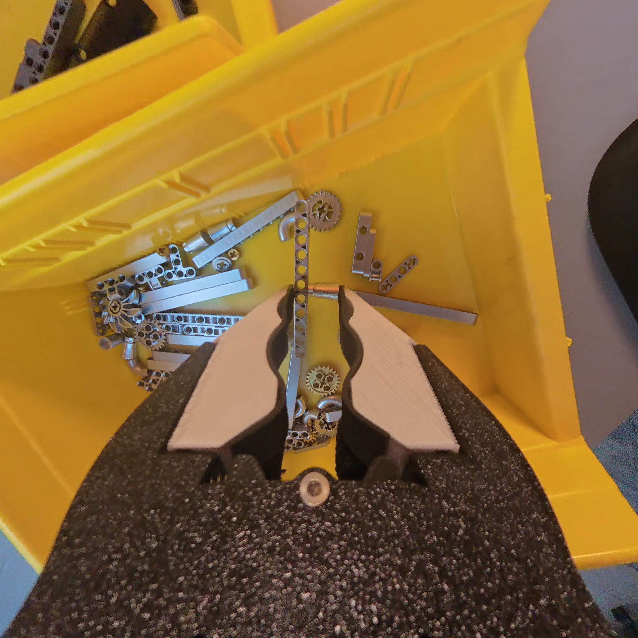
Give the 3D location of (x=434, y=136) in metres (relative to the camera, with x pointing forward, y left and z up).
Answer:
(0.158, -0.068, 0.108)

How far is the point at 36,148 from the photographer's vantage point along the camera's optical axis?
0.314 ft

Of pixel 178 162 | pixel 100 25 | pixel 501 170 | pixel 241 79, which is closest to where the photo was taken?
pixel 241 79

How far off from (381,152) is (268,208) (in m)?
0.075

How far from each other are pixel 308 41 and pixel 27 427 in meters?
0.219

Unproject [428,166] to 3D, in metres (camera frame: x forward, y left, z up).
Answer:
(0.162, -0.066, 0.093)

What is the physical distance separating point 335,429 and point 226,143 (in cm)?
19.7

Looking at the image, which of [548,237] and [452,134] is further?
[452,134]

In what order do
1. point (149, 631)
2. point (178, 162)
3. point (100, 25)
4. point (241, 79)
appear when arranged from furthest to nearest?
point (100, 25)
point (178, 162)
point (241, 79)
point (149, 631)

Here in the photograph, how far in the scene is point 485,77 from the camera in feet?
0.372

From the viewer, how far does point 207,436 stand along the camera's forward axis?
0.065 m

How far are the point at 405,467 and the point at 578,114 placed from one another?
219 millimetres

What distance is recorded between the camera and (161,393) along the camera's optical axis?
0.250 ft

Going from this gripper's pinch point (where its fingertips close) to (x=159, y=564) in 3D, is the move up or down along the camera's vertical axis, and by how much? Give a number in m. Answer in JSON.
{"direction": "down", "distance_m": 0.053}

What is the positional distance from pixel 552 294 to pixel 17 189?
0.220 meters

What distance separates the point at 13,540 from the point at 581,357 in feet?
1.156

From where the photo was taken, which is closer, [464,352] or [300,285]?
[300,285]

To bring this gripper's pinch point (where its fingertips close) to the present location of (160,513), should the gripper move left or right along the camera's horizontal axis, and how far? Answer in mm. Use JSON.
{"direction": "left", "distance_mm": 29}

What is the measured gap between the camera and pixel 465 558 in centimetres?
4.4

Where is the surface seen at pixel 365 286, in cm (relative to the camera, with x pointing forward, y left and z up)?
(18.4, -3.2, 2.2)

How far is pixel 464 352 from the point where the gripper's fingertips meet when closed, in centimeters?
11.8

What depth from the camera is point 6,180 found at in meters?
0.109

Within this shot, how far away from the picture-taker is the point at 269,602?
39 mm

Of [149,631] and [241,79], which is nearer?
[149,631]

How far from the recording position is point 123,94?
0.083 meters

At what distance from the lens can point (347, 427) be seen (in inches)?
3.00

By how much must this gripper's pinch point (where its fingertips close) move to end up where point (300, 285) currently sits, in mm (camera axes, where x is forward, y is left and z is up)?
(0, 11, 4)
